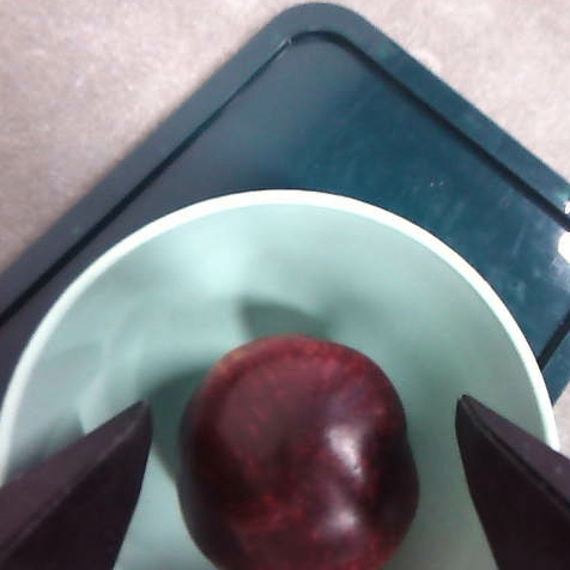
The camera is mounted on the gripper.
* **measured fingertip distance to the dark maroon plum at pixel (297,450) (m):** 0.011
